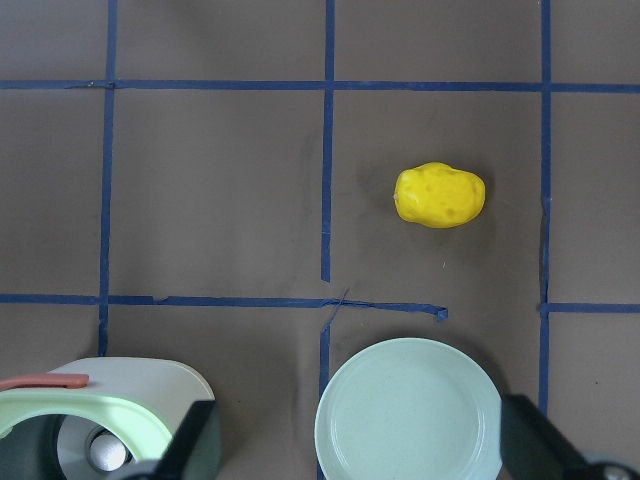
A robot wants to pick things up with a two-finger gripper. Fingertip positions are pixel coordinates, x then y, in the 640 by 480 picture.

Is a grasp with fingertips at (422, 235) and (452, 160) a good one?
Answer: Yes

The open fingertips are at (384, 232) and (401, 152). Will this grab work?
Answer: No

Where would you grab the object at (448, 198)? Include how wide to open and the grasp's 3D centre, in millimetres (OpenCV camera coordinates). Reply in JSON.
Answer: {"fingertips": [[425, 237], [448, 158]], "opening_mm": 84, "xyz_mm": [114, -40, 476]}

